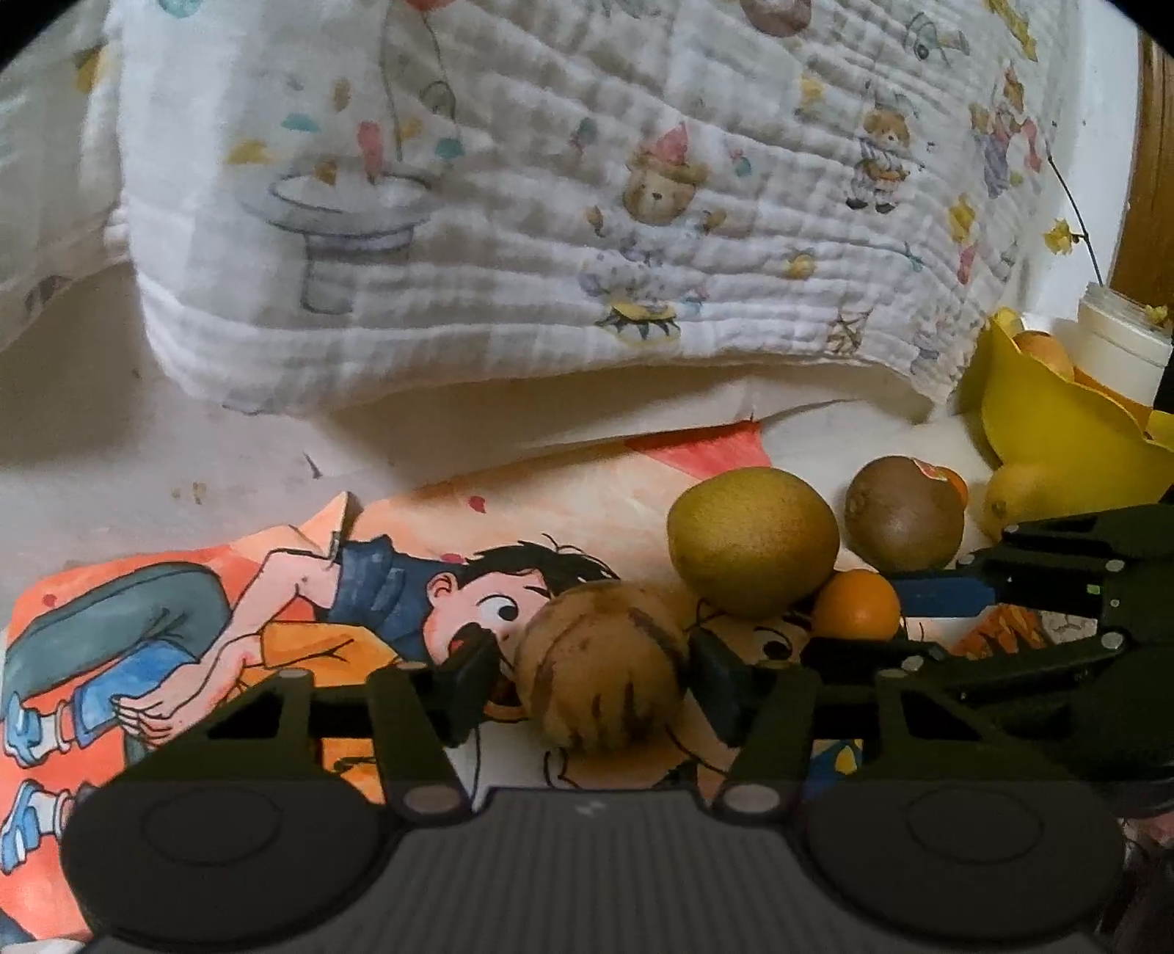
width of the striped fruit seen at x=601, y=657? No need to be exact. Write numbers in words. five centimetres
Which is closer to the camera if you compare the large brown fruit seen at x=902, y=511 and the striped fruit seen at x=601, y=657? the striped fruit
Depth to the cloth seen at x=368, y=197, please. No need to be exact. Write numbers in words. nine centimetres
